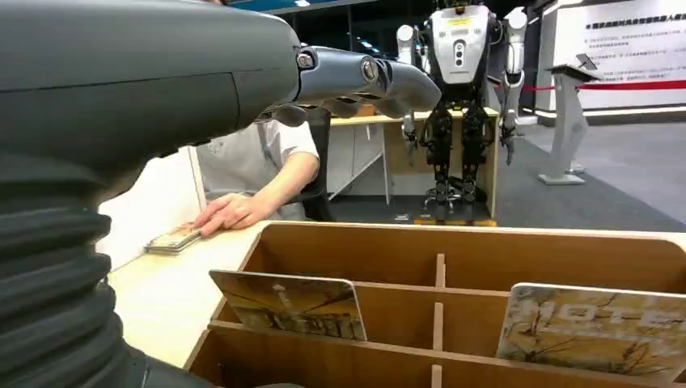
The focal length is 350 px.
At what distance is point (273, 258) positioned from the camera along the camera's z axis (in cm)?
17.2

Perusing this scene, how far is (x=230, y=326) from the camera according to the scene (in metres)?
0.134

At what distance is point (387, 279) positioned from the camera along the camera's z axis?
0.525ft

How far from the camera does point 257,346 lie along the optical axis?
13.4 centimetres

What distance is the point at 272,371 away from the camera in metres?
0.140

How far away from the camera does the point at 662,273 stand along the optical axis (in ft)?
0.416

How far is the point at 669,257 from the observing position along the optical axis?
0.125 metres

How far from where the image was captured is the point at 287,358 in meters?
0.133

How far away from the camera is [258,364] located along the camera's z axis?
0.140 m

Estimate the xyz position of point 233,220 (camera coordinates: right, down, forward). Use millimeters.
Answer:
(-182, 38, 545)
